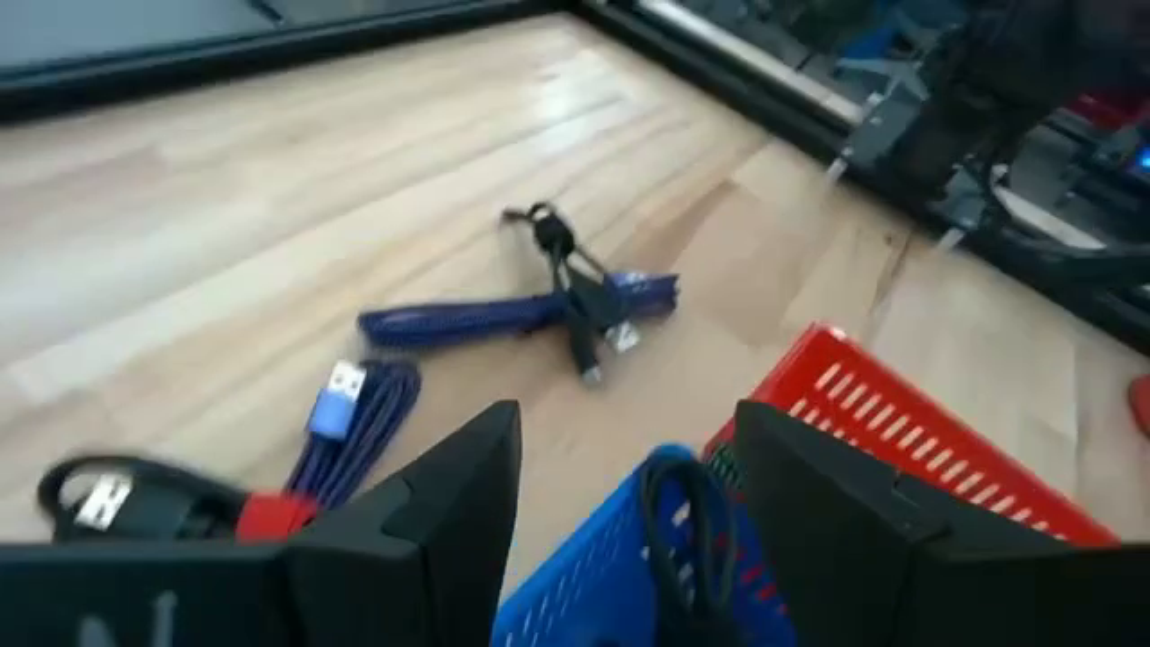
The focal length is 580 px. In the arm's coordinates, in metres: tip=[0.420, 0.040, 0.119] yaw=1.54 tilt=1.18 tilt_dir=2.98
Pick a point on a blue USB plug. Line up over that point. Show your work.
Blue USB plug: pixel (329, 423)
Where the gripper would land: (540, 573)
Offset right in the picture ≈ -0.071 m
Offset up in the picture ≈ 0.061 m
Picture right, in the arm's axes = (cos(yaw), sin(yaw)) = (cos(1.54), sin(1.54)) = (0.031, 1.000)
Picture up, in the arm's axes = (-sin(yaw), cos(yaw)) = (-1.000, 0.031)
Move = offset right × picture right + offset up × picture up = -0.071 × (0.031, 1.000) + 0.061 × (-1.000, 0.031) = (-0.063, -0.069) m
New position = tip + move = (0.420, 0.040) + (-0.063, -0.069) = (0.357, -0.029) m
Length of the move = √((-0.063)² + (-0.069)²) = 0.093 m
Lined up already (within 0.02 m)? 0.093 ≥ 0.02, so no
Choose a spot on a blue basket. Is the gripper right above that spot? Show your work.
Blue basket: pixel (581, 604)
Where the gripper would land: (540, 573)
Offset right in the picture ≈ 0.026 m
Offset up in the picture ≈ 0.012 m (measured in the arm's xy plane; from this camera angle, the point appears below the landing spot)
Picture right, in the arm's axes = (cos(yaw), sin(yaw)) = (cos(1.54), sin(1.54)) = (0.031, 1.000)
Picture up, in the arm's axes = (-sin(yaw), cos(yaw)) = (-1.000, 0.031)
Move = offset right × picture right + offset up × picture up = 0.026 × (0.031, 1.000) + 0.012 × (-1.000, 0.031) = (-0.011, 0.026) m
New position = tip + move = (0.420, 0.040) + (-0.011, 0.026) = (0.409, 0.066) m
Length of the move = √((-0.011)² + 0.026²) = 0.028 m
Lined up (within 0.02 m)? 0.028 ≥ 0.02, so no
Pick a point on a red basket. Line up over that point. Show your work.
Red basket: pixel (829, 385)
Where the gripper would land: (540, 573)
Offset right in the picture ≈ 0.132 m
Offset up in the picture ≈ 0.108 m
Picture right, in the arm's axes = (cos(yaw), sin(yaw)) = (cos(1.54), sin(1.54)) = (0.031, 1.000)
Picture up, in the arm's axes = (-sin(yaw), cos(yaw)) = (-1.000, 0.031)
Move = offset right × picture right + offset up × picture up = 0.132 × (0.031, 1.000) + 0.108 × (-1.000, 0.031) = (-0.104, 0.135) m
New position = tip + move = (0.420, 0.040) + (-0.104, 0.135) = (0.316, 0.175) m
Length of the move = √((-0.104)² + 0.135²) = 0.170 m
Lined up already (within 0.02 m)? 0.170 ≥ 0.02, so no
